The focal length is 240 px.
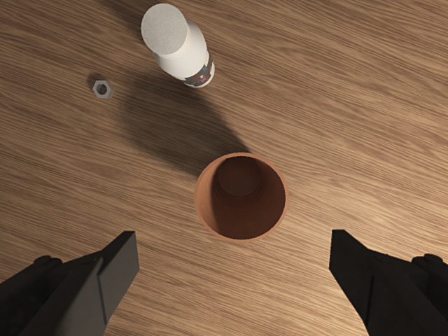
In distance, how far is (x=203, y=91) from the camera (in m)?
0.282

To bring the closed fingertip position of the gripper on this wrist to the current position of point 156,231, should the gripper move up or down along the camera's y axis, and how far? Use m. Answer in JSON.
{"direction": "down", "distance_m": 0.051}

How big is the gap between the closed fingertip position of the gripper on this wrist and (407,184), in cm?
29.6

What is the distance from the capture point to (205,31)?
10.55 inches

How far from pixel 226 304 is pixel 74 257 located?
8.98 inches

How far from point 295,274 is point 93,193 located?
296 millimetres

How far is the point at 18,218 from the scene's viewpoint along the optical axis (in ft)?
1.084

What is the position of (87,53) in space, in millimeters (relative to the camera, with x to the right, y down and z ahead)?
(-161, -135, 279)

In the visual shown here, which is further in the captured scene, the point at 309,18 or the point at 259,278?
the point at 259,278

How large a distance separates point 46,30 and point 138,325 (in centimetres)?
41.6

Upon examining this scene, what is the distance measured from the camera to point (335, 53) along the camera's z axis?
0.875 ft

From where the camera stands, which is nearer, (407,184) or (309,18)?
(309,18)

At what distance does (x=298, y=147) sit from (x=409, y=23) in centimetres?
17.5

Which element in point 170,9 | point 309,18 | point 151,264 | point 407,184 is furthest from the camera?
point 151,264

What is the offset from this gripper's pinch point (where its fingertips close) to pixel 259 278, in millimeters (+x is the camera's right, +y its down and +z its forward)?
(47, 119, 230)

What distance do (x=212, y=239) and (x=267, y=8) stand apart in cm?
28.7

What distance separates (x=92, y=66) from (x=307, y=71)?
0.829 feet

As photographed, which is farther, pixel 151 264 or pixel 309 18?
pixel 151 264

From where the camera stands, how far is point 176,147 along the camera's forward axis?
0.298 m

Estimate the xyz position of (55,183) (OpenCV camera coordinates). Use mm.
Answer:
(-225, 21, 316)

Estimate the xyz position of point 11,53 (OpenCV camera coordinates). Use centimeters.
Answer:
(-25.5, -13.7, 28.3)

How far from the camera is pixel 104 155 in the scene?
1.001 ft

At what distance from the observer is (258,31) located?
0.871 ft

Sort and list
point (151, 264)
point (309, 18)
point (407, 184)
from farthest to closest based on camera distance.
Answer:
point (151, 264) > point (407, 184) > point (309, 18)

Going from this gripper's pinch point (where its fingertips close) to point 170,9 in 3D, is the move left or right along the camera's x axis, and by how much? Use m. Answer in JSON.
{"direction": "left", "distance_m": 0.038}

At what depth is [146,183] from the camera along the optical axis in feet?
1.018

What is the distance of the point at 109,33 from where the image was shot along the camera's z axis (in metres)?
0.273
